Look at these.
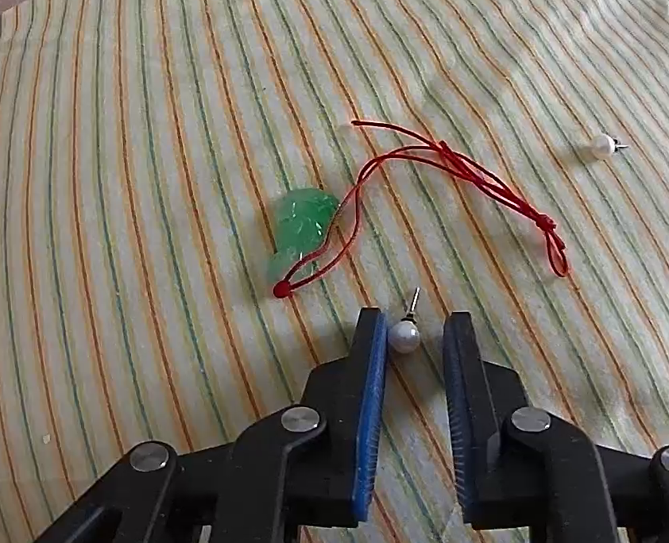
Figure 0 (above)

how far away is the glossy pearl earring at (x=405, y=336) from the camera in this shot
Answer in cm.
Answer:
12cm
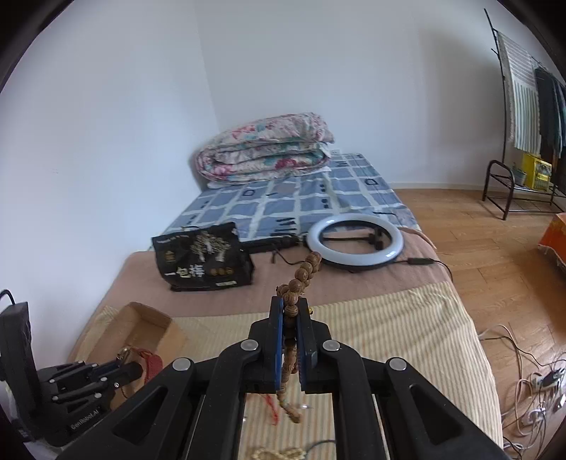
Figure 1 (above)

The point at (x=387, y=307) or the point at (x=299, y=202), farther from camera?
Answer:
The point at (x=299, y=202)
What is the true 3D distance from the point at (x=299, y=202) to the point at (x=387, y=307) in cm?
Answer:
58cm
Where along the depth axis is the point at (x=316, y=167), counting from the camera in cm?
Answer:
111cm
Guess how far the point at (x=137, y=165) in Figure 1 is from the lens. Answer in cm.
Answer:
71cm
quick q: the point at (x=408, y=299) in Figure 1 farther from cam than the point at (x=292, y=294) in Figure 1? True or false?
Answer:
True
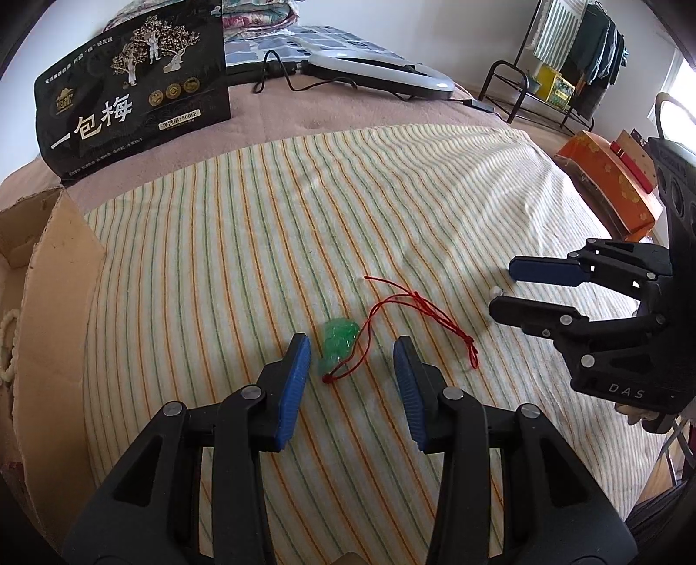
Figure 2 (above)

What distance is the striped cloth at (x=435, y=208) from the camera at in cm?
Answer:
19cm
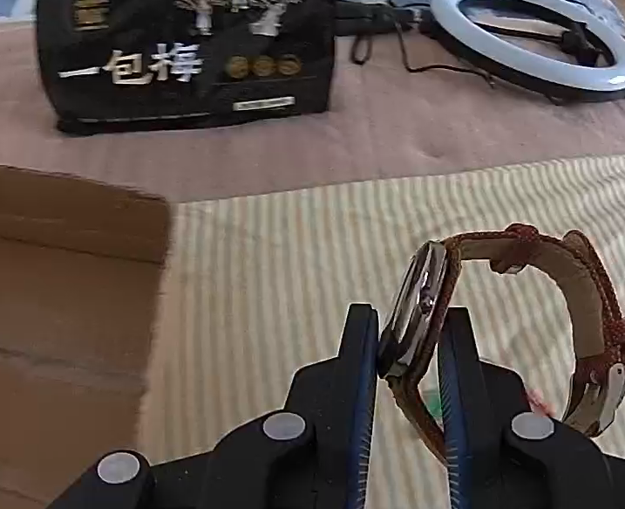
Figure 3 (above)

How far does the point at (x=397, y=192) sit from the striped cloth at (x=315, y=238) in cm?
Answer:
8cm
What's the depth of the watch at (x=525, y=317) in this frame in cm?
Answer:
33cm
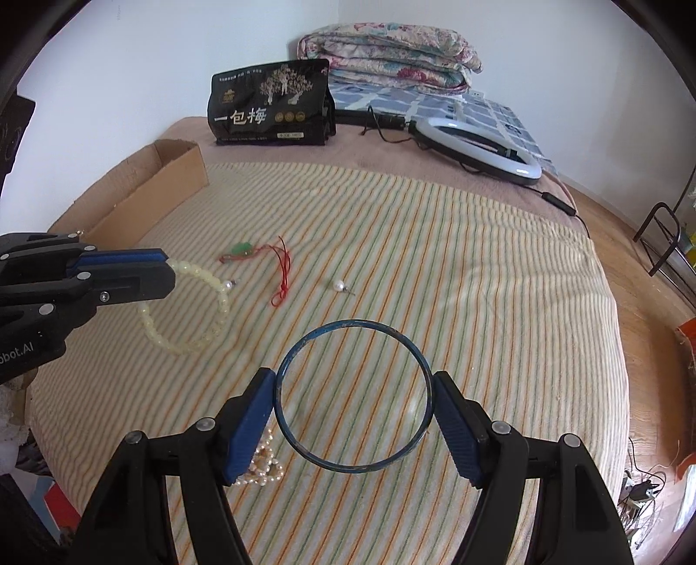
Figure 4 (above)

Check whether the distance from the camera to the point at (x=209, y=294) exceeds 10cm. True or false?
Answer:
True
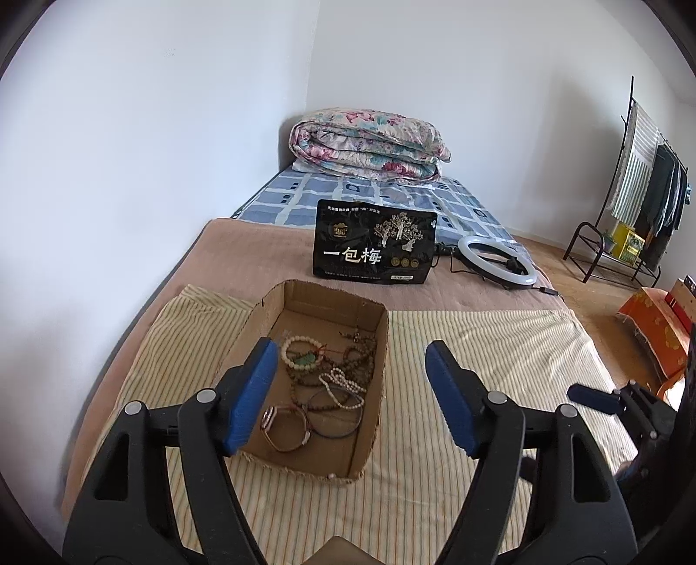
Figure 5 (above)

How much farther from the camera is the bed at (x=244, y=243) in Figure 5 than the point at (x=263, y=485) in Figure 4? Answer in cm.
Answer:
46cm
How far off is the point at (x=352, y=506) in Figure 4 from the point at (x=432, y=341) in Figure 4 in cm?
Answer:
13cm
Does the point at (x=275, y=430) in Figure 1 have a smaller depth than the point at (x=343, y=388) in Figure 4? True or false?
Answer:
False
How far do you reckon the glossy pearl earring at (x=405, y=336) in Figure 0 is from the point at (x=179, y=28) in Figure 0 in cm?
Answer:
14cm
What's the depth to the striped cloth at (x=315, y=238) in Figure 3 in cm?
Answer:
36cm
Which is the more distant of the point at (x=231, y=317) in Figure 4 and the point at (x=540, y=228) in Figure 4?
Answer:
The point at (x=540, y=228) in Figure 4
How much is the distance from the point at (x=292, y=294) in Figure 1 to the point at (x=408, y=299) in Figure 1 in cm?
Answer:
36cm
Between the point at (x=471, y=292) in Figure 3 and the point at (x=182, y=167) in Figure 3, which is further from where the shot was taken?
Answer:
The point at (x=182, y=167) in Figure 3
